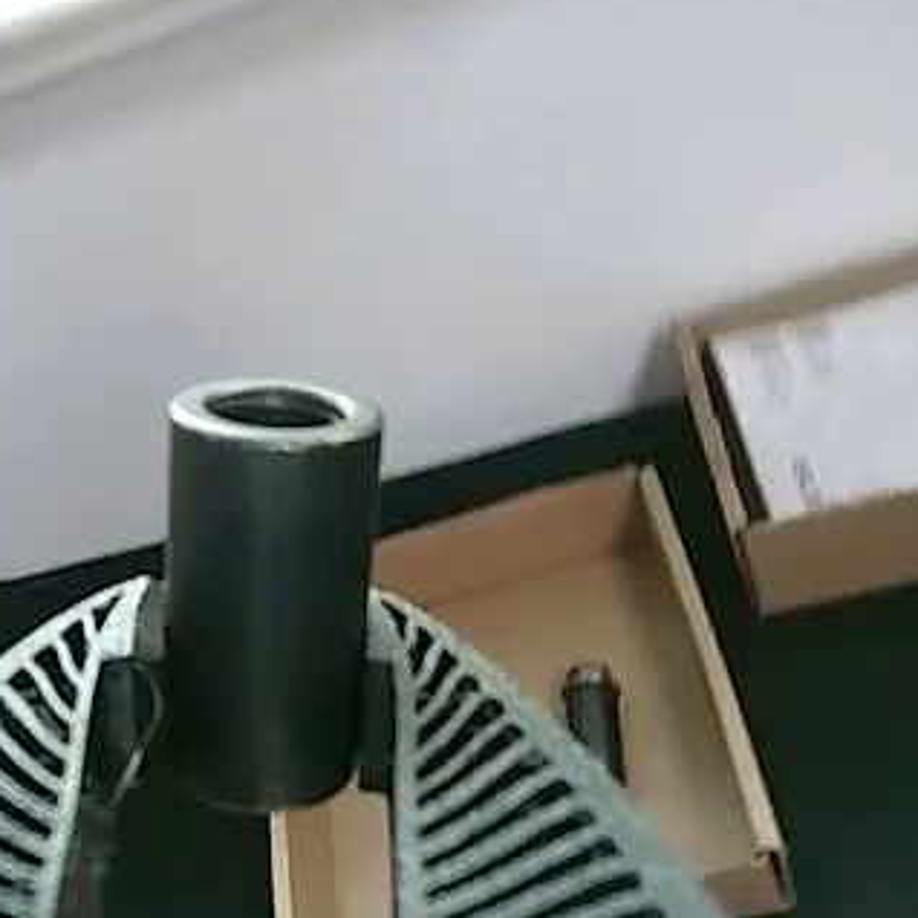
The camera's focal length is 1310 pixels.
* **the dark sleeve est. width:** 2.0 centimetres
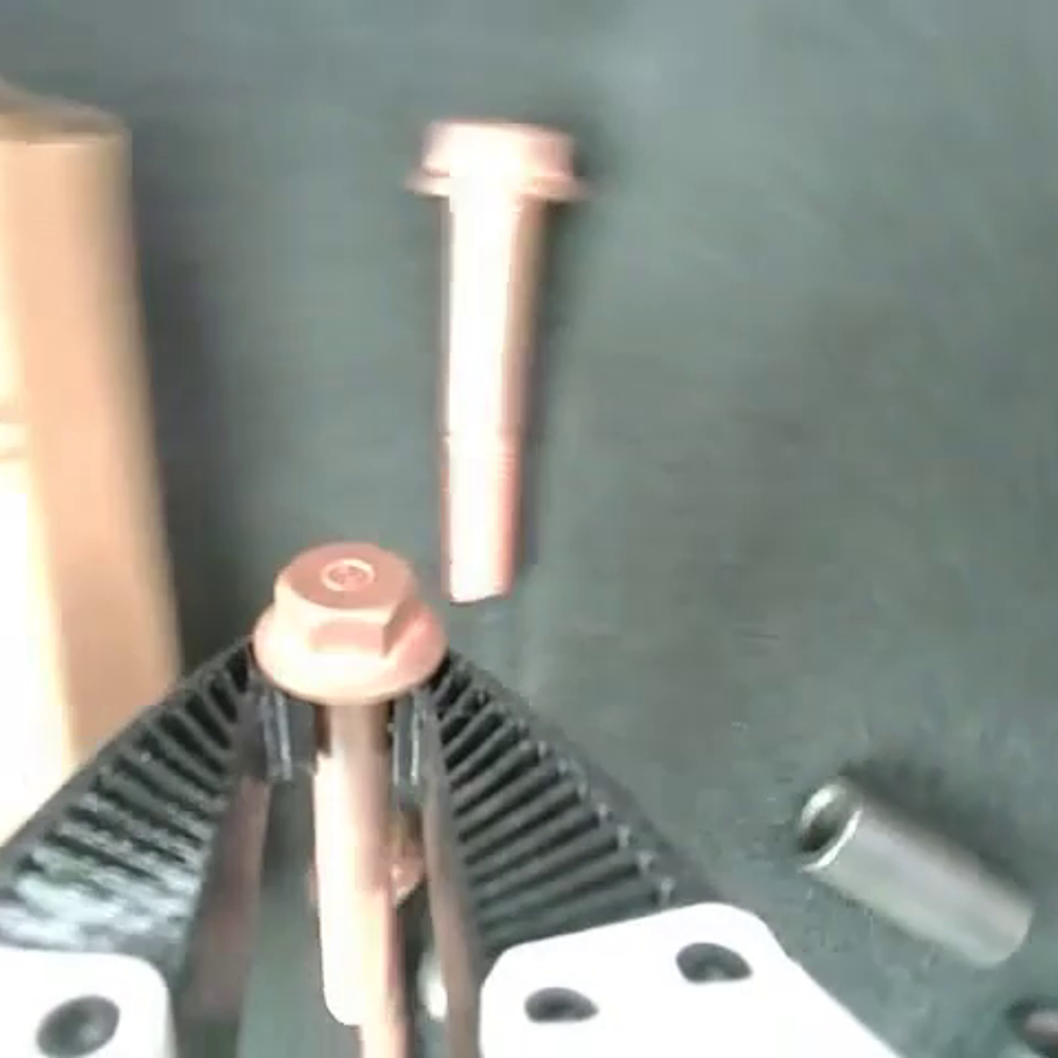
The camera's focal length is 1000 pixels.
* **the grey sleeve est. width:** 1.7 centimetres
